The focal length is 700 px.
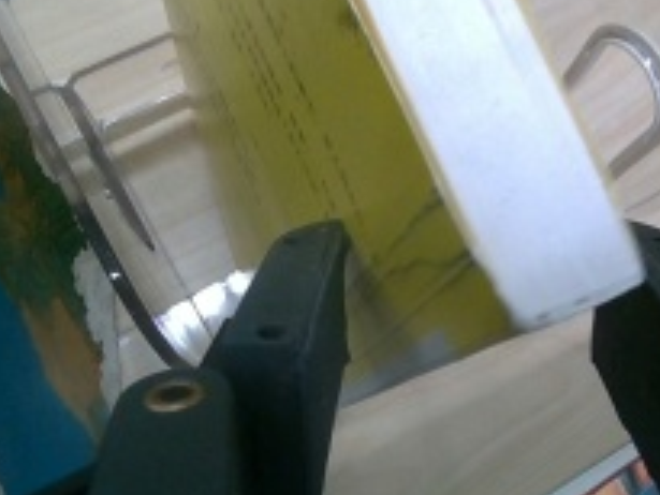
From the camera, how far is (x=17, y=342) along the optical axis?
0.653ft

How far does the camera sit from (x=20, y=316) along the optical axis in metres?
0.207

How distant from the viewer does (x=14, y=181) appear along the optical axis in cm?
23.1

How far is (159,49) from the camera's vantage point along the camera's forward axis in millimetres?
308

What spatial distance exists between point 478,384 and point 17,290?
174 millimetres

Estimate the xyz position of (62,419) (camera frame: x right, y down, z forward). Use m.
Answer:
(-0.075, 0.049, 0.208)

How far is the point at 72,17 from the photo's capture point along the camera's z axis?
1.011 feet

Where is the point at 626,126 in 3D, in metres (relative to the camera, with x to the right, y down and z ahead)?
(0.103, -0.042, 0.232)

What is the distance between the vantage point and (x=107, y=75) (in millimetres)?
303

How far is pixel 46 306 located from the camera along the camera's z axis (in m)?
0.230

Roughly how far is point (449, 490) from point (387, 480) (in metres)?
0.025

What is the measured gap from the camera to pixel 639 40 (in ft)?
0.666

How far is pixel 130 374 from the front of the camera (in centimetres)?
27.5

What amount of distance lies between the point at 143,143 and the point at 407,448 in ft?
0.541

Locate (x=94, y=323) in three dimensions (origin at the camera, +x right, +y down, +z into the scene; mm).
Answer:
(-85, 28, 267)
